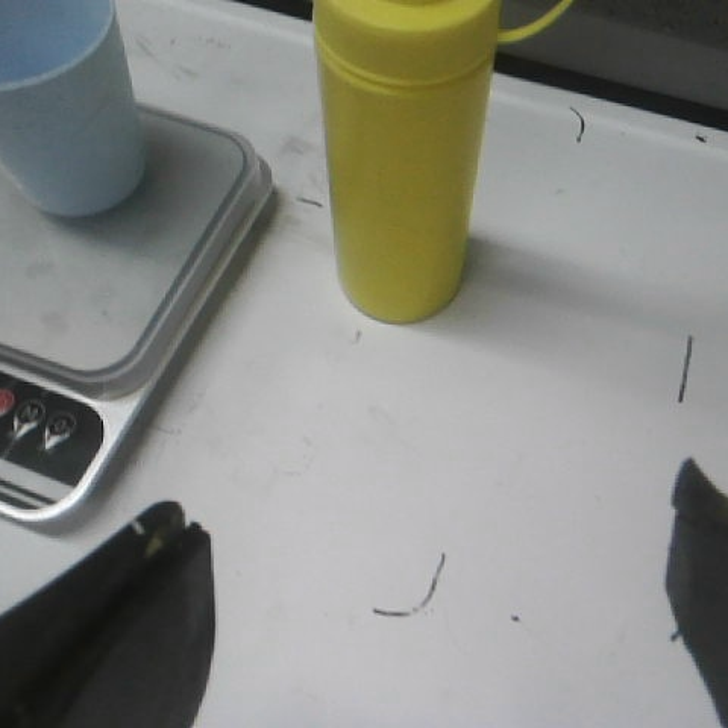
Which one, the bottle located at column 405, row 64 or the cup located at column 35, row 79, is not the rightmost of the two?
The cup.
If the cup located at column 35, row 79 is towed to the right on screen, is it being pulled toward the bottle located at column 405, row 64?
Yes.
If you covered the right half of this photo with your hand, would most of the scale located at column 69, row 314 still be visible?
Yes.
